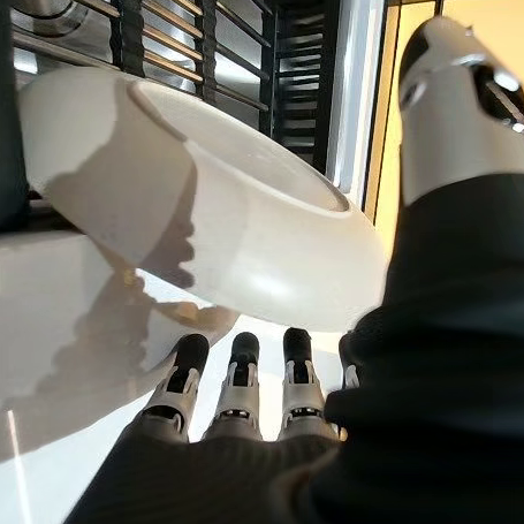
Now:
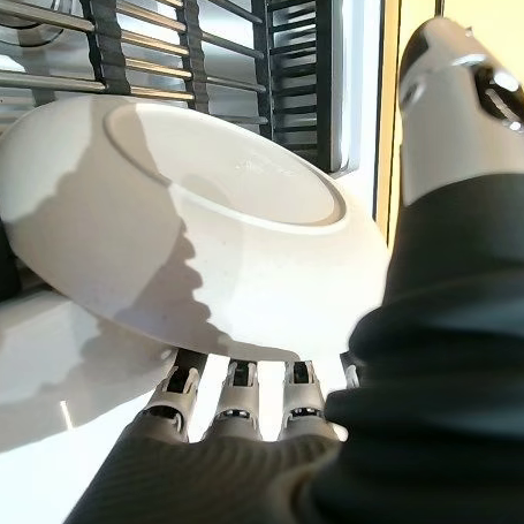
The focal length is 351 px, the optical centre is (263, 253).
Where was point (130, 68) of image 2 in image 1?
[147, 60]
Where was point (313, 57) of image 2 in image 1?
[316, 84]
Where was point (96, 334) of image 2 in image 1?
[103, 286]
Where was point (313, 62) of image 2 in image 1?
[315, 89]
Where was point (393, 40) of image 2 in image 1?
[388, 81]
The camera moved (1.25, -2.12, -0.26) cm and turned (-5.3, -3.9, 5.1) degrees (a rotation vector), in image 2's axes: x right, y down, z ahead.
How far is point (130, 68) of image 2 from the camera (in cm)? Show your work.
Same point in image 1: (147, 60)
Lens distortion: small
Without the rotation = (147, 60) rotated by (5.3, 3.9, -5.1) degrees = (149, 31)
Parallax in y = 31 - 68 = -37 px
Pixels from centre = 31 - 253 = -222 px
Depth = (focal length · move down - pixels from centre · move ahead) / parallax = (351 · (-2.12) - (-222) · (-0.26)) / (-37) = (-744.12 - 57.72) / (-37) = -801.84 / (-37) = 21.7 cm
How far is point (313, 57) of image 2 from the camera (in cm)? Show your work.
Same point in image 1: (316, 84)
Lens distortion: small
Without the rotation = (316, 84) rotated by (5.3, 3.9, -5.1) degrees = (326, 34)
Parallax in y = 34 - 57 = -23 px
Pixels from centre = 34 - 253 = -219 px
Depth = (focal length · move down - pixels from centre · move ahead) / parallax = (351 · (-2.12) - (-219) · (-0.26)) / (-23) = (-744.12 - 56.94) / (-23) = -801.06 / (-23) = 34.8 cm
